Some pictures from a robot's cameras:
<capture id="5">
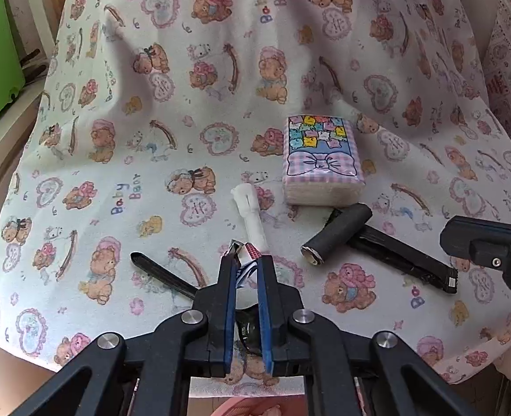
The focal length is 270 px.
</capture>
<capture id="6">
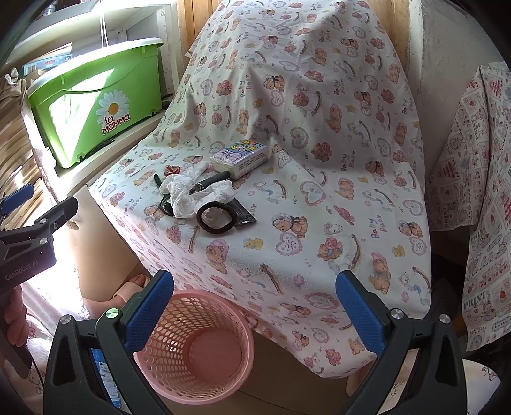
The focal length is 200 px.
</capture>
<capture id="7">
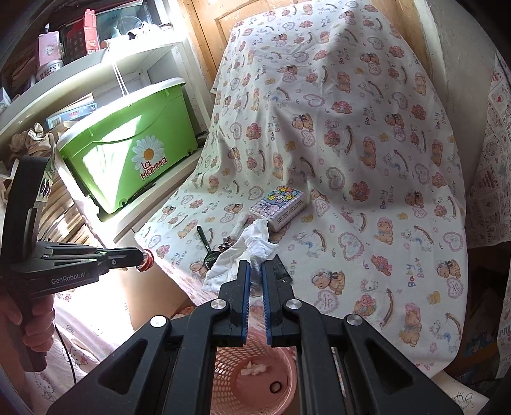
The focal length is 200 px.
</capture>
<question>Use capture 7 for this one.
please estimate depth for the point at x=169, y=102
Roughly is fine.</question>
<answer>492 mm.</answer>
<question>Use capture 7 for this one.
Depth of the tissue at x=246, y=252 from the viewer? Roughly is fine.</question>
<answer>147 mm.</answer>
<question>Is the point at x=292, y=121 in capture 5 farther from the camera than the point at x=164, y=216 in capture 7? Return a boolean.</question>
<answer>False</answer>
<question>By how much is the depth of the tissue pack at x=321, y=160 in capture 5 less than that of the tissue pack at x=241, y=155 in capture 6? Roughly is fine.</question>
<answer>92 mm.</answer>
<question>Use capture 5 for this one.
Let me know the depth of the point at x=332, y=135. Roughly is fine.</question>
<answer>183 mm.</answer>
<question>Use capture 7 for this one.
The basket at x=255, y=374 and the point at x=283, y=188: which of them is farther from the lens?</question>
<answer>The basket at x=255, y=374.</answer>
